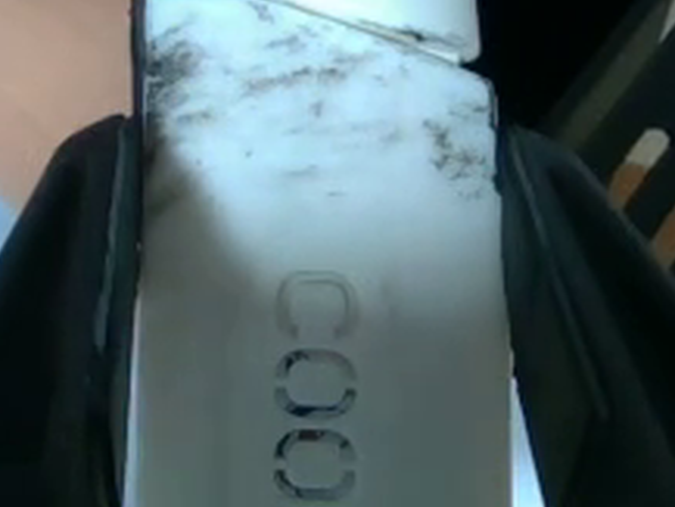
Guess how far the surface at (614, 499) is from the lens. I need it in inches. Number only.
3.6
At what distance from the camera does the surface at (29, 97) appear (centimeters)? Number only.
49.5
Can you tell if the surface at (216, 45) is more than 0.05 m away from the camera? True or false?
True.
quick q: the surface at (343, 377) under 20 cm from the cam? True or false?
True.
